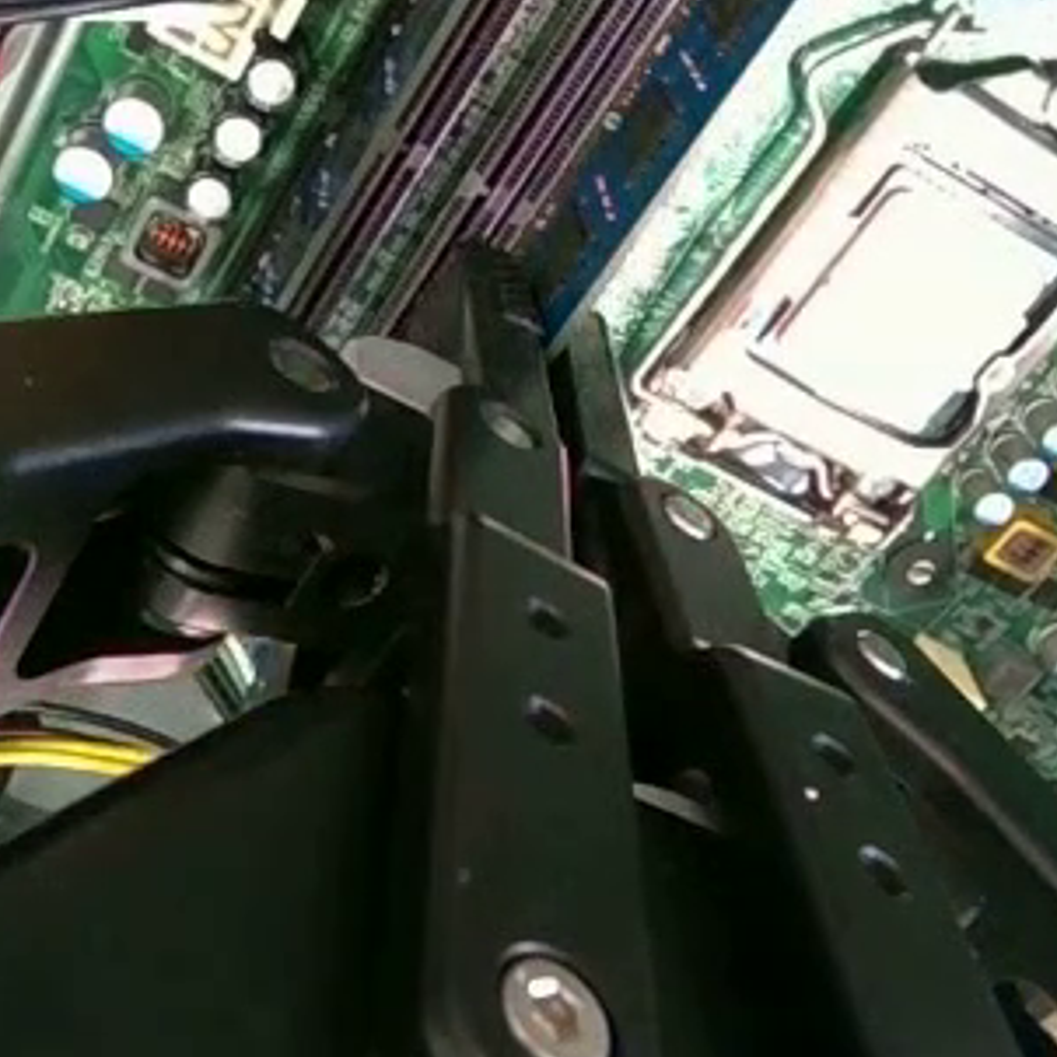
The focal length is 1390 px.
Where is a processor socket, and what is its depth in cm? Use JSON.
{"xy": [925, 257], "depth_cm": 19.2}
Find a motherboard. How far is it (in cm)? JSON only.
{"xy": [943, 19], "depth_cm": 17.7}
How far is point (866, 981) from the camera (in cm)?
7.7
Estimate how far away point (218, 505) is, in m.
0.110
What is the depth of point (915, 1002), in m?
0.077
